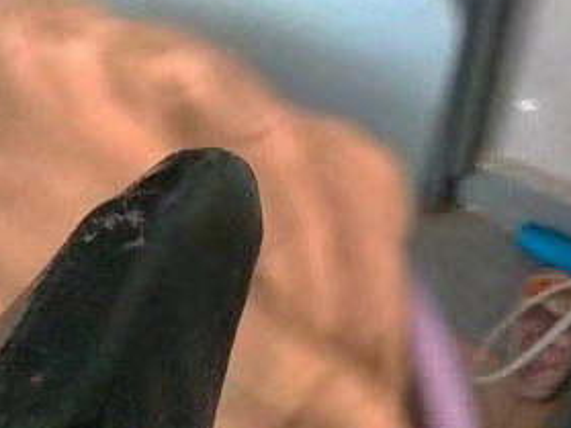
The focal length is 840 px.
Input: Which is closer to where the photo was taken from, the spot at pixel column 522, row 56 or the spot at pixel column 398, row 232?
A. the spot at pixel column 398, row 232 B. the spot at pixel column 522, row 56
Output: A.
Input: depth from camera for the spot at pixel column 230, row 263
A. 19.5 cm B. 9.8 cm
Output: B.
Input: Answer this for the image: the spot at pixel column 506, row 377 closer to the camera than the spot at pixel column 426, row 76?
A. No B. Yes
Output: A.
